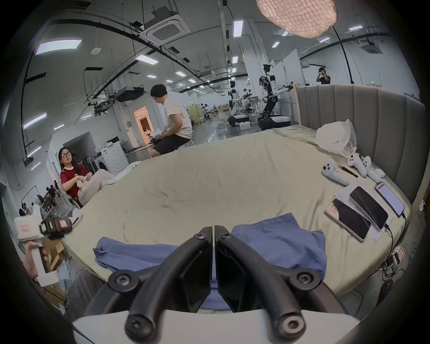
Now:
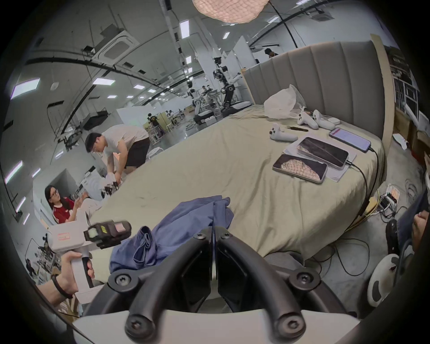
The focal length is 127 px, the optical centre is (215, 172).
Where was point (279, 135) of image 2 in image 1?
[332, 174]
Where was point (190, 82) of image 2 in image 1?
[233, 83]
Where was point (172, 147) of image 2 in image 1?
[205, 144]
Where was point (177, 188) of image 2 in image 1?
[212, 199]
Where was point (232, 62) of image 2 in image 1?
[279, 73]
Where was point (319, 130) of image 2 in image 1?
[367, 180]
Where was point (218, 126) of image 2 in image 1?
[261, 138]
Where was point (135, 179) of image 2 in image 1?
[158, 167]
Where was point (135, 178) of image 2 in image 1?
[159, 166]
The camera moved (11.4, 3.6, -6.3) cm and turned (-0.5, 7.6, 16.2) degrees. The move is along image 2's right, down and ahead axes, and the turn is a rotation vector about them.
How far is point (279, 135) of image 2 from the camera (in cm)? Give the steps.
Same point in image 1: (332, 174)
Lens distortion: too large to triangulate
Depth by eye ≈ 44.3 cm
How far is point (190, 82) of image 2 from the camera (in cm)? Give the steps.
Same point in image 1: (233, 83)
Lens distortion: too large to triangulate
Depth by eye ≈ 355.8 cm
